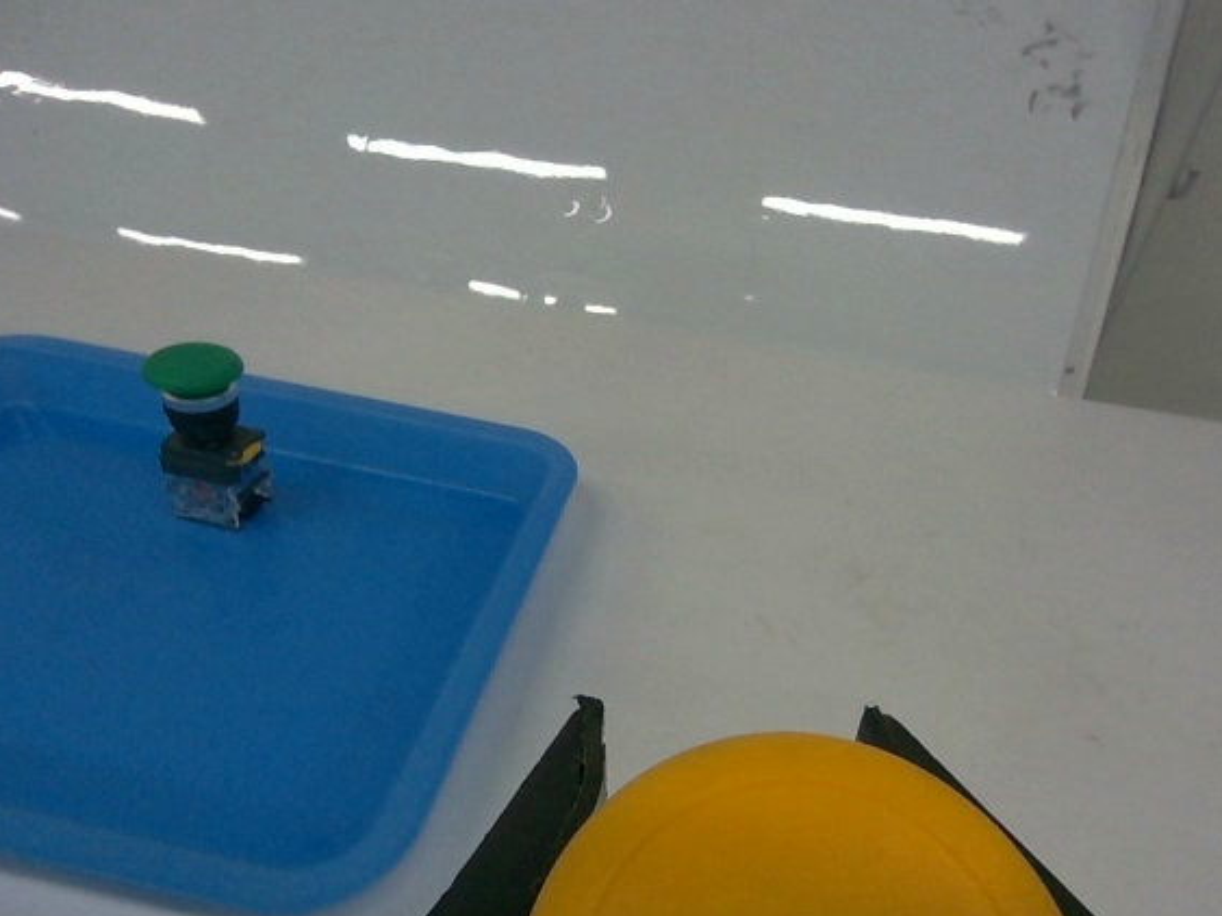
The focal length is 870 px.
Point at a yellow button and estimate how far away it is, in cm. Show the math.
Pixel: (782, 888)
Opposite edges: (545, 887), (1042, 887)
Apparent span = 1042 - 545 = 497 px
Physical span ≈ 3.8 cm
Distance = focal length * physical span / apparent span = 870 * 3.8 / 497 = 6.7 cm
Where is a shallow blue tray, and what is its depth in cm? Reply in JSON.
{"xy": [209, 715], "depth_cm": 31.3}
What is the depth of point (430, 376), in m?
0.53
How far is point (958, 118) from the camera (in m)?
0.60
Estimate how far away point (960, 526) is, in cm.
47.7
